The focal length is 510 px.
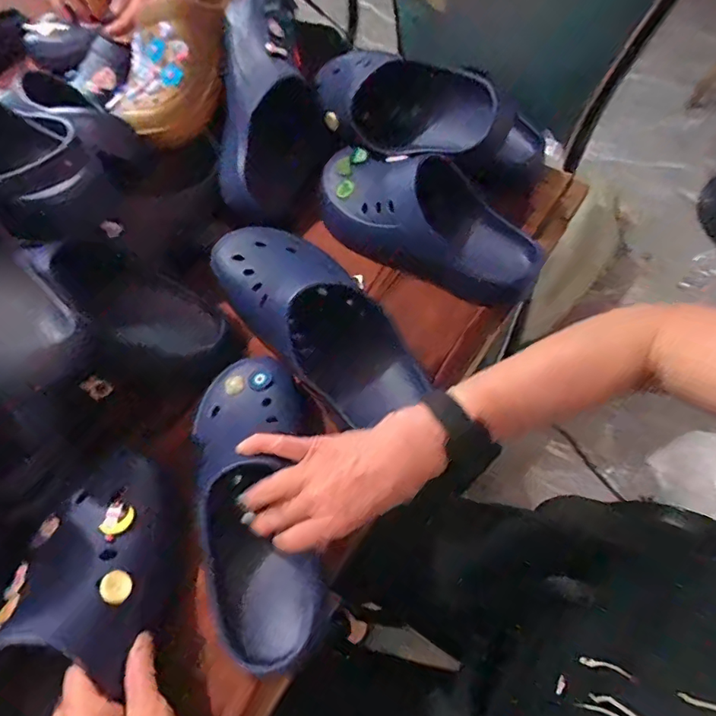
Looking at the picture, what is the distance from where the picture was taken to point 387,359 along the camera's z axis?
476 mm

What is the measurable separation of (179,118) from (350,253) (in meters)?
0.233

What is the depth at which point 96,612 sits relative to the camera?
348 millimetres

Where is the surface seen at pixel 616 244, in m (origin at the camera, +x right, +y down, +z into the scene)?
(0.617, -0.271, 1.205)

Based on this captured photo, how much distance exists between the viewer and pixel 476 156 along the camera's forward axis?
0.582m

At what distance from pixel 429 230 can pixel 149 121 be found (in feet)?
1.031

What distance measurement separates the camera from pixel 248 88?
0.594m

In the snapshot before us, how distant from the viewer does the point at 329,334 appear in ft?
1.535

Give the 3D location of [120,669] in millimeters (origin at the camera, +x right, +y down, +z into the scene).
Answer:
(-160, 210, 340)

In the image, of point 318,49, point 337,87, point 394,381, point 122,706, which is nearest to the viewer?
point 122,706

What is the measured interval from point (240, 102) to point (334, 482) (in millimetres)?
466

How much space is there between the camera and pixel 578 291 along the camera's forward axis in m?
1.307

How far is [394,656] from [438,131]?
537 mm

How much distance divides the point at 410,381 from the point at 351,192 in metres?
0.251

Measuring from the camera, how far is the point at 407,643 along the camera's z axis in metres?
0.436

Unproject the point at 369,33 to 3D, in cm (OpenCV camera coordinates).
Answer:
(4.0, -110.9, 172.5)

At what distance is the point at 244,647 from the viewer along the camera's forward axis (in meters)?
0.373

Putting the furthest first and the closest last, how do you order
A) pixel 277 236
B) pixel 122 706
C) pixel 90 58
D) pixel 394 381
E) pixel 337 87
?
pixel 90 58
pixel 337 87
pixel 277 236
pixel 394 381
pixel 122 706

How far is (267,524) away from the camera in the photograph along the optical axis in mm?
388

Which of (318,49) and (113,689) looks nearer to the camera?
(113,689)

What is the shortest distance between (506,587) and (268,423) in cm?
24.6

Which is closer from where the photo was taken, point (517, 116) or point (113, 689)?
point (113, 689)

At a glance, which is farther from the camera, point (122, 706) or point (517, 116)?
point (517, 116)
